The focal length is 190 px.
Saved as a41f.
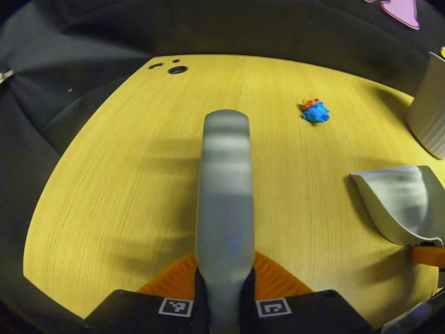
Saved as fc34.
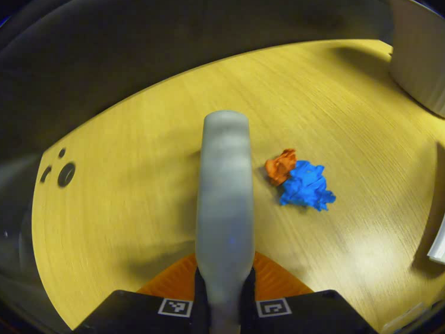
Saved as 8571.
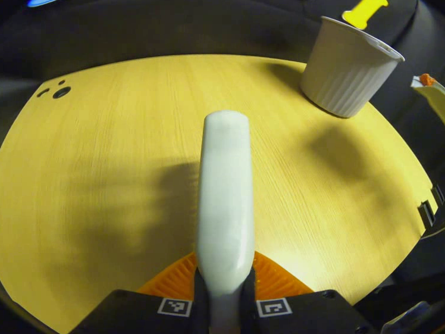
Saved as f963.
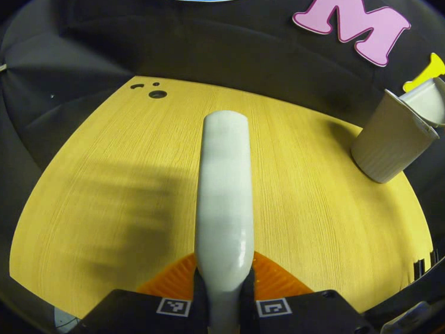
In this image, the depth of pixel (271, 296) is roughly 74mm.
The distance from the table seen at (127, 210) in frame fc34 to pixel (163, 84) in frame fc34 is 254mm.
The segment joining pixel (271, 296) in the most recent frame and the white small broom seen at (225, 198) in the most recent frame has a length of 71mm.
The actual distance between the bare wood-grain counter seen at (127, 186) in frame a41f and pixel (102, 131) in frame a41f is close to 155mm.
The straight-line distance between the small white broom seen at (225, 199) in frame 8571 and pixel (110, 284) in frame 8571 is 181mm.
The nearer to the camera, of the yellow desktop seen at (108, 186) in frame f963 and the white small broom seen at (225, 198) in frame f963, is the white small broom.
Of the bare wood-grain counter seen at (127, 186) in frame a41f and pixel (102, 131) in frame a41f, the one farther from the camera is pixel (102, 131) in frame a41f.
